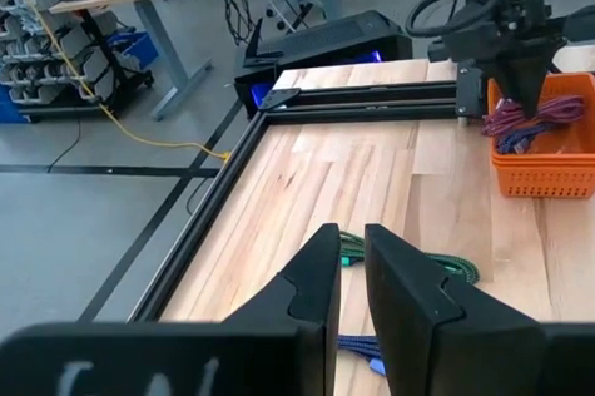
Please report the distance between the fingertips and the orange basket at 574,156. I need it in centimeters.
36.5
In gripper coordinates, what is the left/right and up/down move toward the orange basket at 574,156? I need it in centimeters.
right 23.4 / down 6.0
